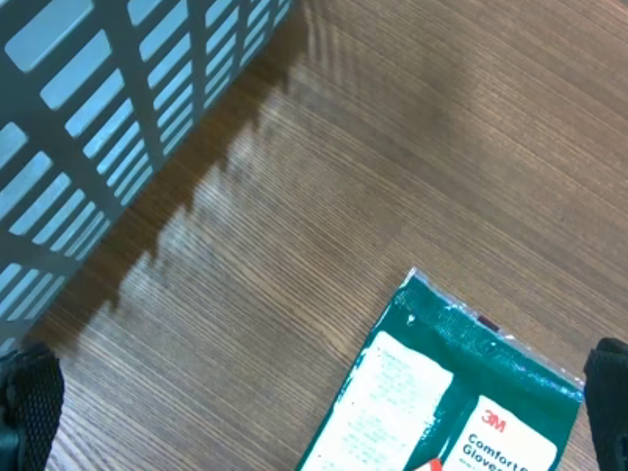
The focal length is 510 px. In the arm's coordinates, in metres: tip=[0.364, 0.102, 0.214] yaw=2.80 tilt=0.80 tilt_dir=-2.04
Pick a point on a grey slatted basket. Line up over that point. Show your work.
Grey slatted basket: at (46, 32)
Going straight down, the gripper lands at: (276, 366)
Gap right in the picture ≈ -0.071 m
Gap up in the picture ≈ 0.080 m
Picture right, in the arm's axes = (cos(yaw), sin(yaw)) = (cos(2.80), sin(2.80)) = (-0.942, 0.335)
Picture up, in the arm's axes = (-sin(yaw), cos(yaw)) = (-0.335, -0.942)
Move = gap right × picture right + gap up × picture up = -0.071 × (-0.942, 0.335) + 0.080 × (-0.335, -0.942) = (0.040, -0.099) m
Target = tip + move = (0.364, 0.102) + (0.040, -0.099) = (0.404, 0.003) m
Distance to move = √(0.040² + (-0.099)²) = 0.107 m
Already lined up (within 0.02 m)? 0.107 ≥ 0.02, so no
